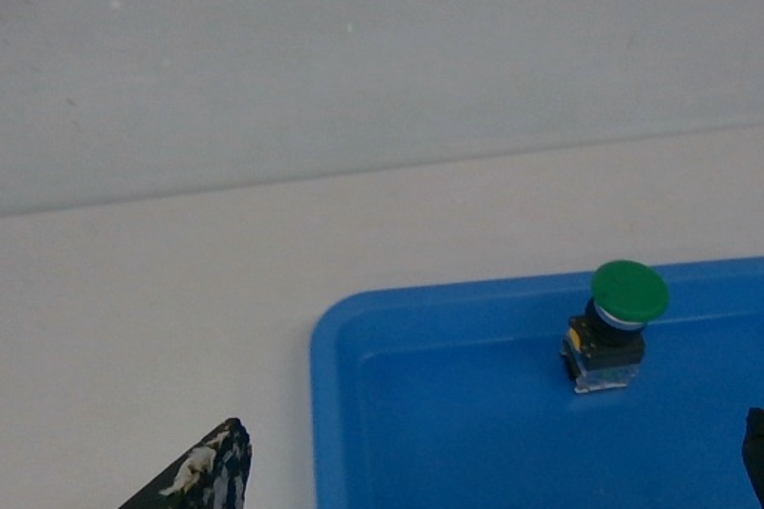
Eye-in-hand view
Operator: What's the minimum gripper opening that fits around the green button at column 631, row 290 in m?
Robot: 0.038 meters
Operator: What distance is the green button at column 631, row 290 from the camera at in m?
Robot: 0.292 meters
